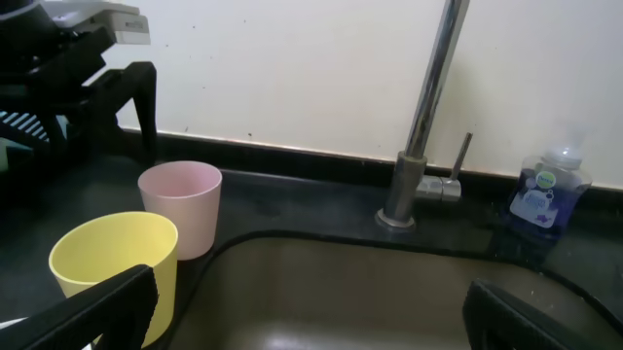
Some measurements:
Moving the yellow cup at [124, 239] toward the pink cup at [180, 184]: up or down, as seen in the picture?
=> Up
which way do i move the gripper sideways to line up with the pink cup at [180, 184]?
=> Left
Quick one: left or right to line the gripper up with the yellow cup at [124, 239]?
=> Left
